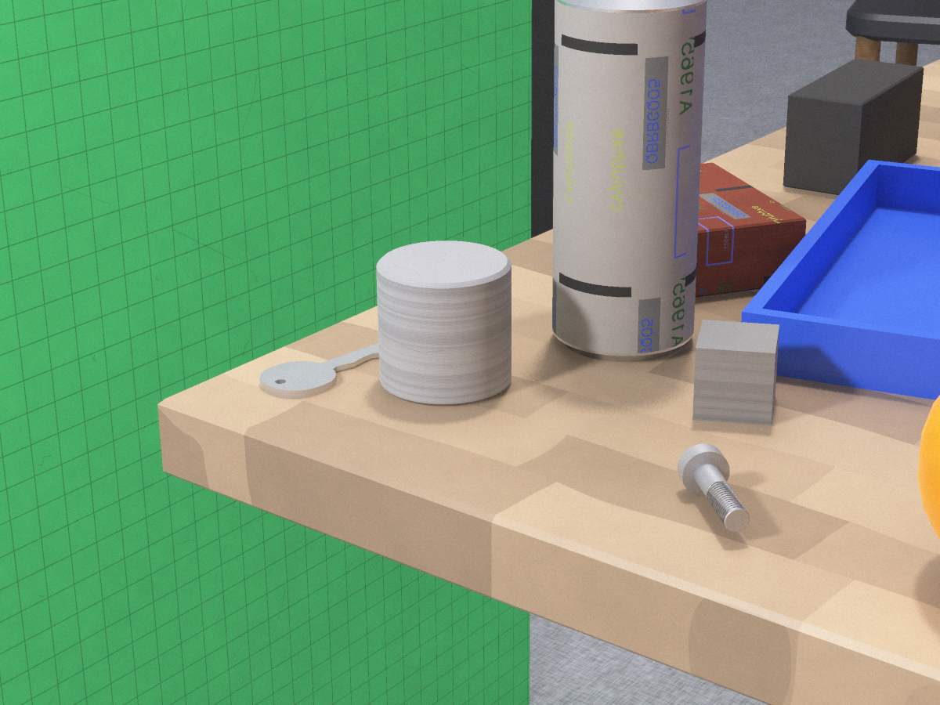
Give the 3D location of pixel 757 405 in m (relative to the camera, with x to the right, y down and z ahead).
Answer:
(0.096, 0.018, 0.608)

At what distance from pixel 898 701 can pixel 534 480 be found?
143 mm

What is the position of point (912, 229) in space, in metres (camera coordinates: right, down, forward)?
(0.193, -0.053, 0.790)

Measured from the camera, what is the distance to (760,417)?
610 mm

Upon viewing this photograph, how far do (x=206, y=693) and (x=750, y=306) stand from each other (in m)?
0.69

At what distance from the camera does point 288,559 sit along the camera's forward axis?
1271mm

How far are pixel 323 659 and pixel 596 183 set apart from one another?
76.6cm

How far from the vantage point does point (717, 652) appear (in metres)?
0.51

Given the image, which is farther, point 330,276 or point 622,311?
point 330,276

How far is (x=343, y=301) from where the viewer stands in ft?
4.12

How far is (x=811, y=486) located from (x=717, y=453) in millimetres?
34

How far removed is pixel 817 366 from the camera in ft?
2.11

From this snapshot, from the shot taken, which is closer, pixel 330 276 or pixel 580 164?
pixel 580 164

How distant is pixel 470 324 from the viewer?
617mm

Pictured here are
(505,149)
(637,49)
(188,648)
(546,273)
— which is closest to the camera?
(637,49)

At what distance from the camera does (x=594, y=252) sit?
2.118 feet

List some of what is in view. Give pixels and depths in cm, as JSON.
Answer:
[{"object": "bolt", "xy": [712, 483], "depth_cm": 54.6}, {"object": "block", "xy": [735, 372], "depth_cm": 60.5}]

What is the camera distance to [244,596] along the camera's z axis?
1.24 m
